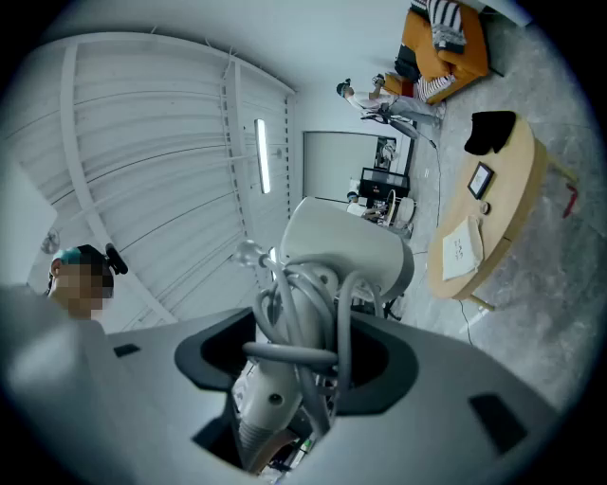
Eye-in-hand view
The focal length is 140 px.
distance camera to the spot at (205, 299): 2.04 m
the spot at (299, 197) depth from viewpoint: 3.93 m
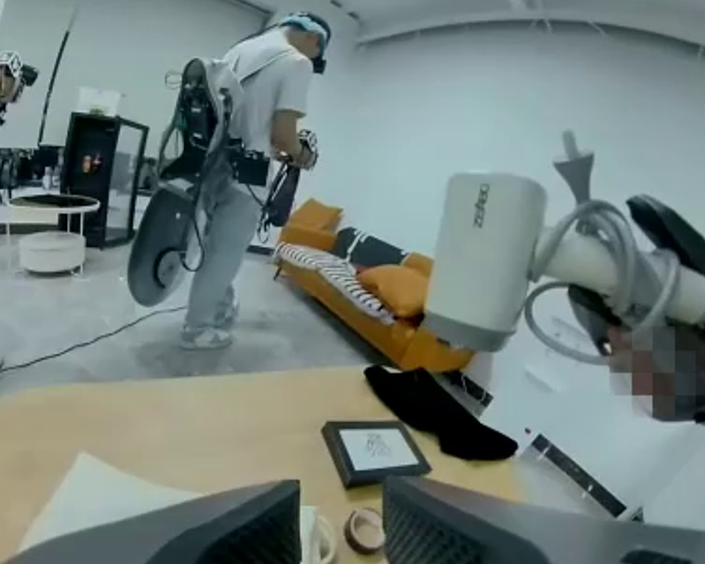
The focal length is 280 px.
distance camera to the spot at (327, 105): 3.01 m
the spot at (115, 270) depth from viewpoint: 1.60 m
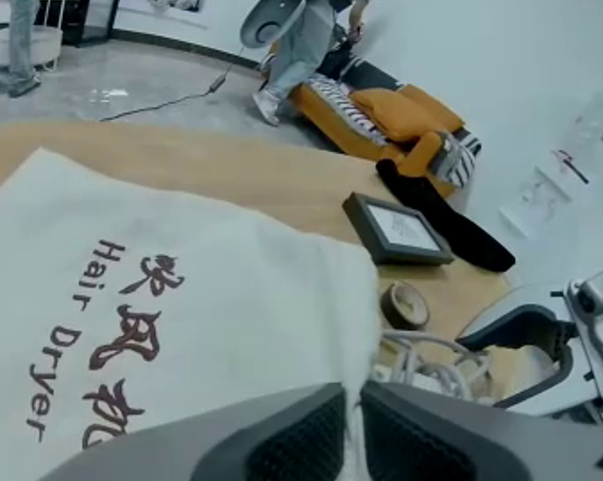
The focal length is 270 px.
distance camera to the spot at (428, 345): 0.25 m
the spot at (557, 215) depth from viewpoint: 0.95 m
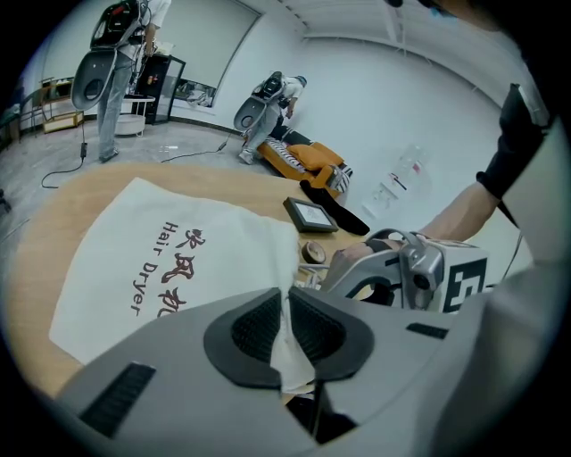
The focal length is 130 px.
distance camera to the spot at (389, 186): 1.10 m
the spot at (313, 275) depth from viewpoint: 0.25 m
